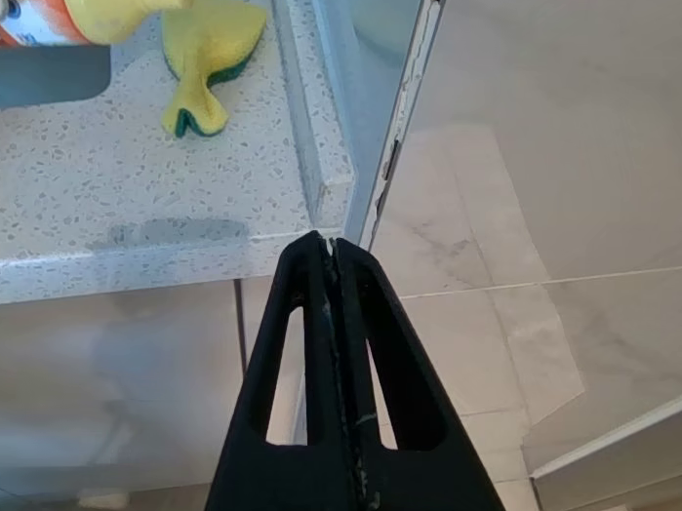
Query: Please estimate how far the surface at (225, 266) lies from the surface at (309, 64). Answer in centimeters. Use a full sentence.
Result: As the crow flies, the surface at (225, 266) to the surface at (309, 64) is 11 centimeters.
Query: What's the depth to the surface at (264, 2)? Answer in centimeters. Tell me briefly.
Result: The surface at (264, 2) is at a depth of 38 centimeters.
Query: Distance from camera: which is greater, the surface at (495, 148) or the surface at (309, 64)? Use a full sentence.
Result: Of the surface at (495, 148) and the surface at (309, 64), the camera is farther from the surface at (309, 64).
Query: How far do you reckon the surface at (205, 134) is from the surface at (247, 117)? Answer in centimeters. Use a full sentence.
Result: Measured point to point, the surface at (205, 134) and the surface at (247, 117) are 3 centimeters apart.
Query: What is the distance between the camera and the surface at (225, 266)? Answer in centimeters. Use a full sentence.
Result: The distance between the lens and the surface at (225, 266) is 31 centimeters.
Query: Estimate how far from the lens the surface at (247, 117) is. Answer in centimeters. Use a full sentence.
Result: In this image, the depth of the surface at (247, 117) is roughly 34 centimeters.
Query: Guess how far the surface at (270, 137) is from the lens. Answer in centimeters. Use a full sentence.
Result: From the look of it, the surface at (270, 137) is 33 centimeters from the camera.
